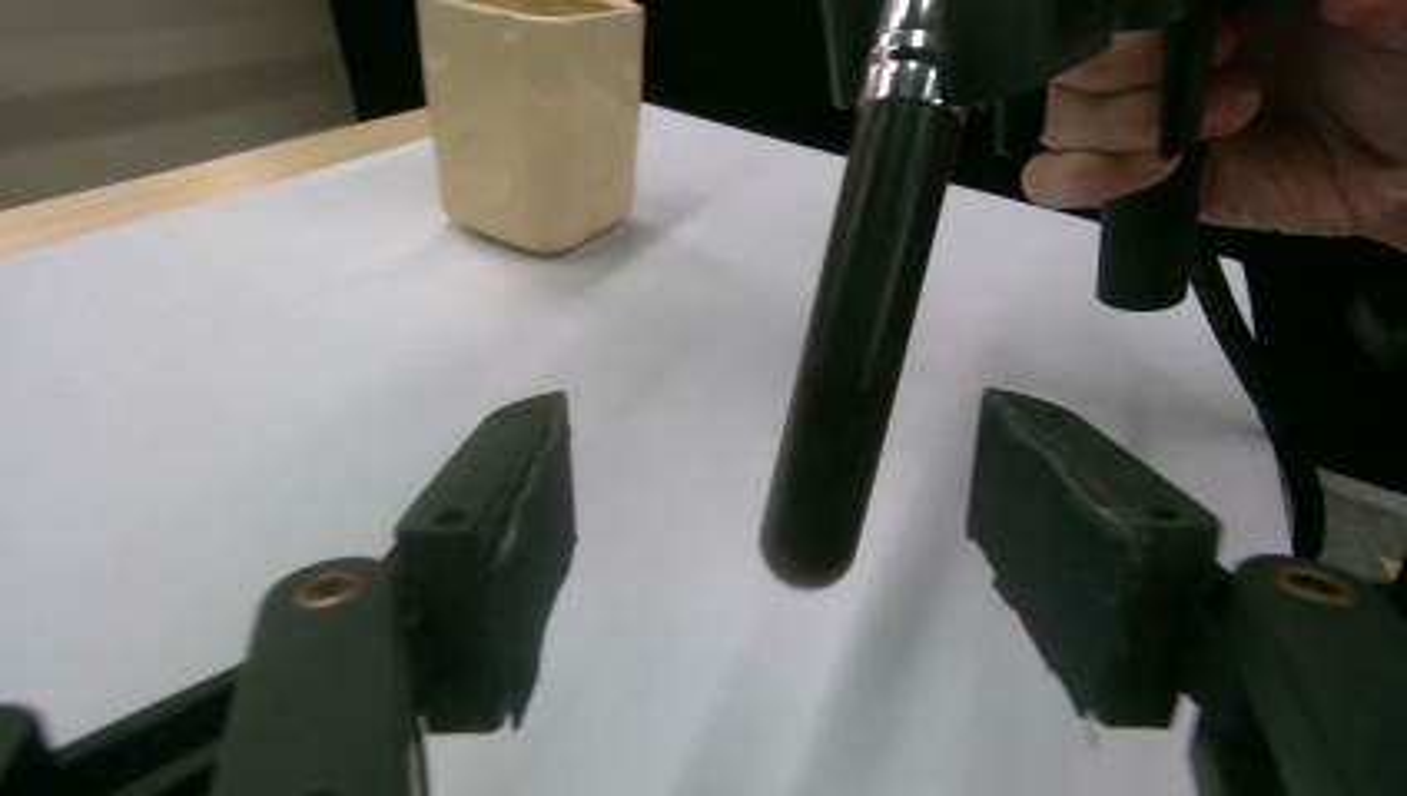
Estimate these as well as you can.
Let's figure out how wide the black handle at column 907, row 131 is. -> 1.5 cm
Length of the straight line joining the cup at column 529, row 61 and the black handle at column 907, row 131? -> 23.8 cm
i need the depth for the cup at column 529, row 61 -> 29.4 cm
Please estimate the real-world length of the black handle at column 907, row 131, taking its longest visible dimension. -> 7.5 cm
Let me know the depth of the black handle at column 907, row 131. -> 10.4 cm
